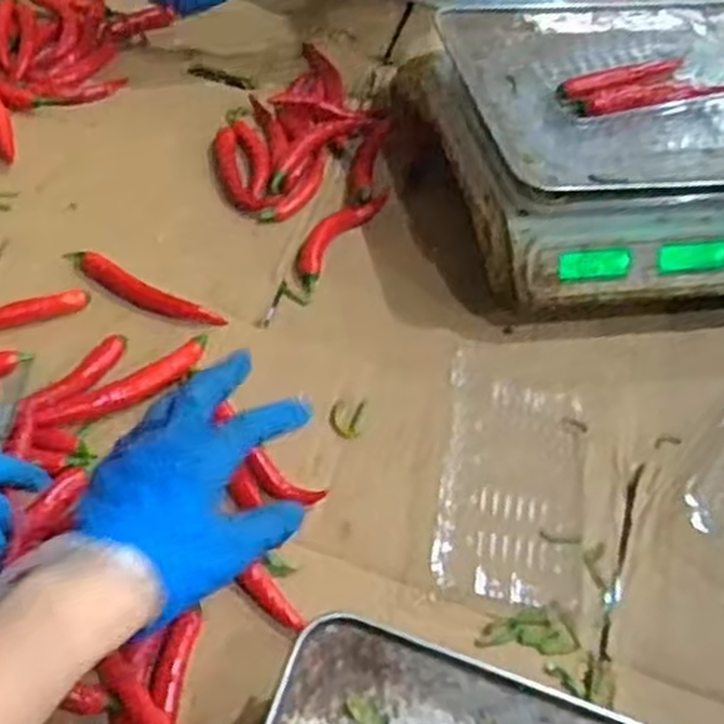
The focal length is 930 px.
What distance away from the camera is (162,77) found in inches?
34.75

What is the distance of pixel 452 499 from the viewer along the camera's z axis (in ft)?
2.054

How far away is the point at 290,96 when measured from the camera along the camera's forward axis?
872mm

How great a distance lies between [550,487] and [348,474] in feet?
0.459

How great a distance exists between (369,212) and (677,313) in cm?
26.1

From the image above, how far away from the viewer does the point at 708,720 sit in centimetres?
59.4

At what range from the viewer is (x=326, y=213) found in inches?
31.02

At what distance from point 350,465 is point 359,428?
31 mm

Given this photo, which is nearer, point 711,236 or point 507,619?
point 507,619

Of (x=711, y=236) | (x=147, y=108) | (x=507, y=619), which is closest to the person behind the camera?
(x=507, y=619)

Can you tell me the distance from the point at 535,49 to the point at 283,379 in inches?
14.27

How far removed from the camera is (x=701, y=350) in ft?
2.552

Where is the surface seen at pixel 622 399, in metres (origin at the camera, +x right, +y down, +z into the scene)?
(0.192, 0.027, 0.722)

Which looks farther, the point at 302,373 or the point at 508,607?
the point at 302,373

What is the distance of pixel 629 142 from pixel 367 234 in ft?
0.717

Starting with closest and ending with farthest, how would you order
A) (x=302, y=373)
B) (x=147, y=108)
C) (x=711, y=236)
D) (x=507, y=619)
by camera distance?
1. (x=507, y=619)
2. (x=302, y=373)
3. (x=711, y=236)
4. (x=147, y=108)

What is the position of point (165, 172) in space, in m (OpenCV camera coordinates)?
(-0.174, -0.167, 0.802)

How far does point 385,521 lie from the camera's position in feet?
2.010

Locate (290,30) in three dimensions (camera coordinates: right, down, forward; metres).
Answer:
(-0.078, -0.358, 0.994)

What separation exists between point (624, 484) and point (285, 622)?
0.852 feet

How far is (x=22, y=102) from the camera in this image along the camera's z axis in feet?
2.660

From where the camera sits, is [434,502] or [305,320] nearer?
[434,502]

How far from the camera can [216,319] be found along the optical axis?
0.678 metres
